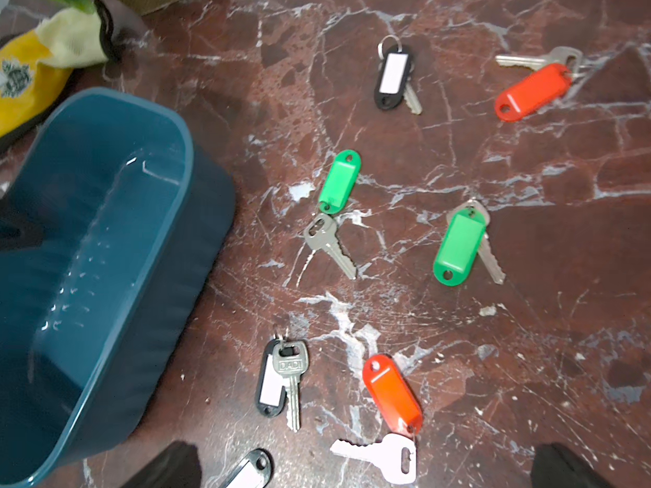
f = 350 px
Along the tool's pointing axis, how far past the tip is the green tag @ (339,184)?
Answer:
about 7.5 inches
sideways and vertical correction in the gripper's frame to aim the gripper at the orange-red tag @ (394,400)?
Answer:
right by 0.7 inches, then down by 3.2 inches
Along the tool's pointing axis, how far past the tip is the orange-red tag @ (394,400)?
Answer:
about 3.7 inches
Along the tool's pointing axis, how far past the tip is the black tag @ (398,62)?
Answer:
about 9.2 inches
